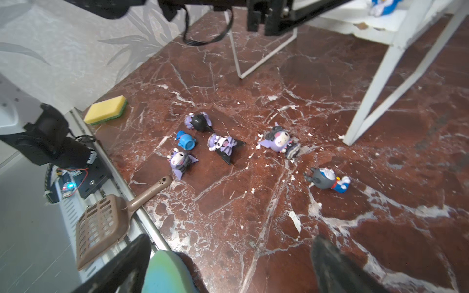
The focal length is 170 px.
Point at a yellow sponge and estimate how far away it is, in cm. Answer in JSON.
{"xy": [106, 110], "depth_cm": 49.0}
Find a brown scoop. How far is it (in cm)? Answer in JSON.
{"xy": [103, 223], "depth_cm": 28.8}
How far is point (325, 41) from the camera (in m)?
0.424
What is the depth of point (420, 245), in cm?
19.2
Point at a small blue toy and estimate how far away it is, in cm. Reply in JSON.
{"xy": [188, 141], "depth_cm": 33.7}
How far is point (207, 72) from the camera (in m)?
0.492
